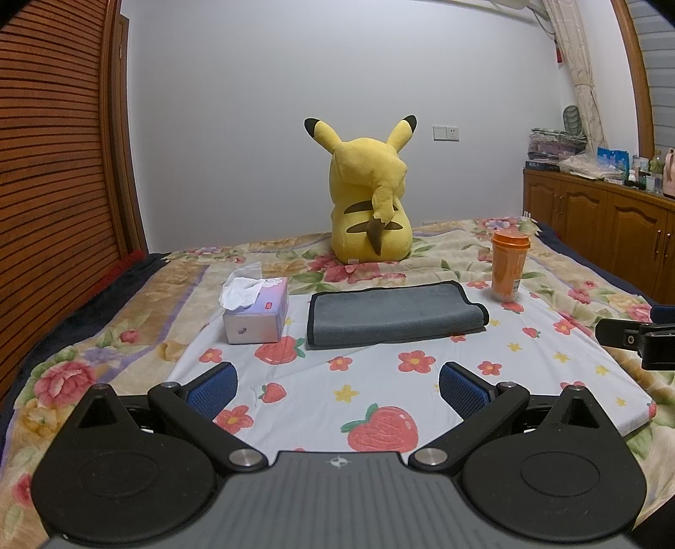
I wonder if the low cabinet at <599, 224> is further away from the camera than the grey towel at <392, 315>. Reply YES or NO. YES
Distance from camera to the white strawberry-print cloth at <380, 393>: does it exceed 56 centimeters? Reply YES or NO. NO
I want to know how far the orange cup at <508, 266> is from the camera. Report lengths in centimetres. 53.8
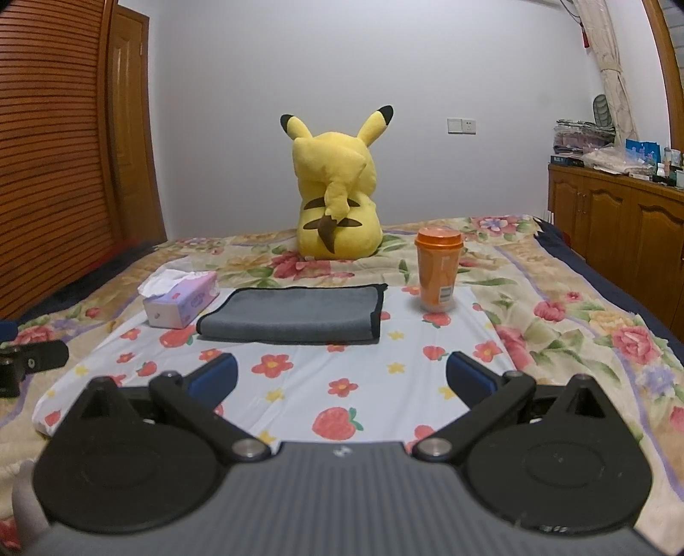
I wonder if the spot at <469, 309> is further away from the camera than the spot at <400, 178>. Reply YES or NO. NO
Distance from camera to the spot at <190, 363>: does it exceed 90 centimeters? Reply YES or NO. NO
I want to know how far the orange cup at <437, 269> is from the camera. Report lengths in centimetres. 48.8
